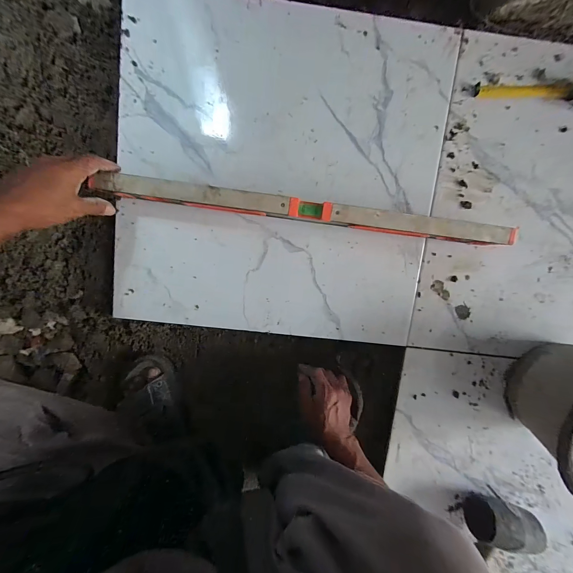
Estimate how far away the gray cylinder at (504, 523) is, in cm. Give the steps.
Opposite edges: (461, 508), (547, 544)
Actual size ~ 16.4 cm
Apparent size = sqrt((547 - 461)**2 + (544 - 508)**2) = 93 px
Focal length ~ 280 px
Distance = focal length * actual size / apparent size = 280 * 16.4 / 93 = 49.4 cm
